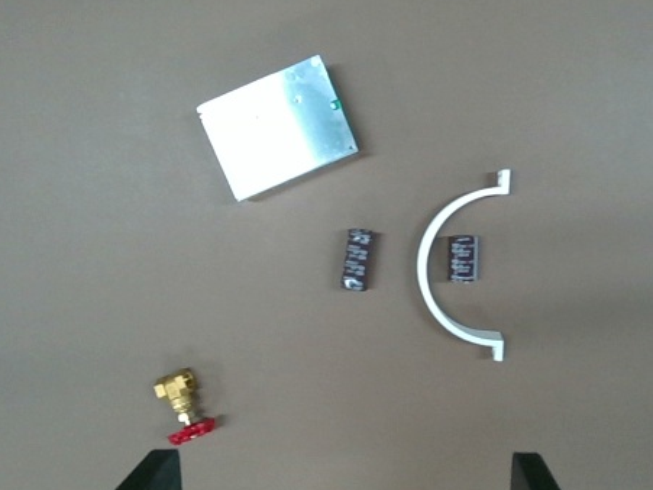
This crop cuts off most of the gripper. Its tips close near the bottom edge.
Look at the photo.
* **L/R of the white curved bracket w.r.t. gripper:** right
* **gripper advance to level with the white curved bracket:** 16.9 in
